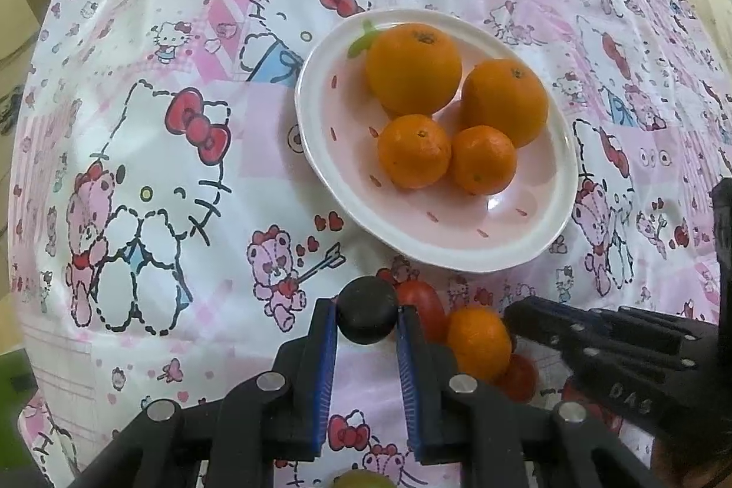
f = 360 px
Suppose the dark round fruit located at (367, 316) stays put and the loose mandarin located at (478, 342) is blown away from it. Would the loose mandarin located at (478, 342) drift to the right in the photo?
Yes.
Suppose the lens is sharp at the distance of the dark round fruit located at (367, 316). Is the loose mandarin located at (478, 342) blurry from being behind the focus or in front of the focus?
Behind the focus.
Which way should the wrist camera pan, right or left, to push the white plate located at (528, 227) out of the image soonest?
Left.
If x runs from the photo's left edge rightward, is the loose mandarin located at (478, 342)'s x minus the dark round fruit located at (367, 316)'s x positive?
Yes.
